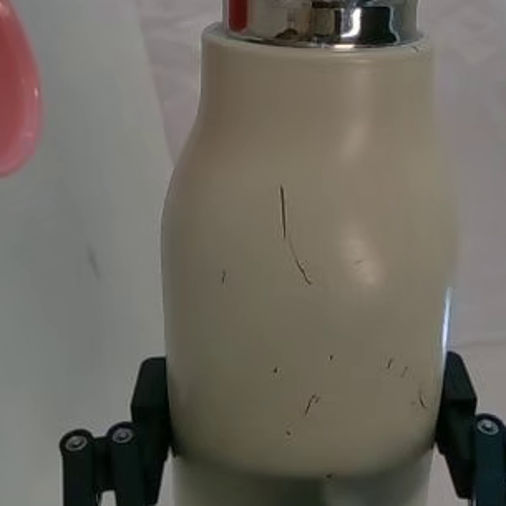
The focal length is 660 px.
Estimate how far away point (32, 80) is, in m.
0.186
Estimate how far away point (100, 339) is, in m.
0.343
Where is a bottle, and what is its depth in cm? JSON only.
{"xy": [309, 211], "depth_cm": 12.6}
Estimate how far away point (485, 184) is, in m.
0.538
